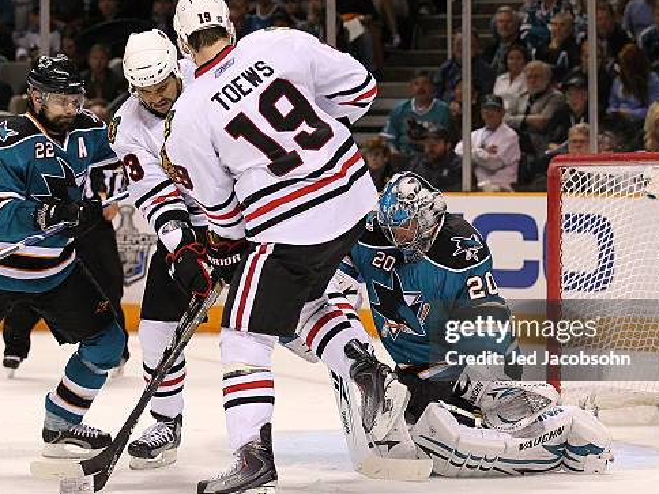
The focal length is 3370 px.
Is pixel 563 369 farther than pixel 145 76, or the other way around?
pixel 563 369

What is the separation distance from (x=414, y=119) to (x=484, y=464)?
7.51 meters

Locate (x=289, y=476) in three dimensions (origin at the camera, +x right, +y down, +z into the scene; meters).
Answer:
(-0.10, 0.56, 8.25)

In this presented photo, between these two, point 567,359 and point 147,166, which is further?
point 567,359

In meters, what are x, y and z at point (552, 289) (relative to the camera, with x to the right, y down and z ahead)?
(0.65, 0.12, 9.90)

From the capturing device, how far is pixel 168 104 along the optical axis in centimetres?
856

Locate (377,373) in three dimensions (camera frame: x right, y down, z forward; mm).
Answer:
(108, 284, 7566)

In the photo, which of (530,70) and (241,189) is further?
(530,70)

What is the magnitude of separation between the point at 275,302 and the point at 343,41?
877cm

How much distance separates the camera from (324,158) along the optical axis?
7317 millimetres

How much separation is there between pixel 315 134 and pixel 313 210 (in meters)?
0.17

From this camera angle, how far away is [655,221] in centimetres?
1063

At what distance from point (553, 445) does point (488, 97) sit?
7.24 metres

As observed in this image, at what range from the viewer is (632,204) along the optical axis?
10.8 m

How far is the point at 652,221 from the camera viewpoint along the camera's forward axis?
34.8ft

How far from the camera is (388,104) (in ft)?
52.2

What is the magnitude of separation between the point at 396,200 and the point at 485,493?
79cm

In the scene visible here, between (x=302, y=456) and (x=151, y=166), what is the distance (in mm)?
955

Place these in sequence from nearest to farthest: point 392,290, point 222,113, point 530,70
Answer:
1. point 222,113
2. point 392,290
3. point 530,70

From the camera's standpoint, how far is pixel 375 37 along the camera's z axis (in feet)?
54.0

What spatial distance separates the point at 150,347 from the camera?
8.66 m

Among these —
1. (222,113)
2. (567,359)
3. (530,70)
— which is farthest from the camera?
(530,70)

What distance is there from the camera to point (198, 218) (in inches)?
341
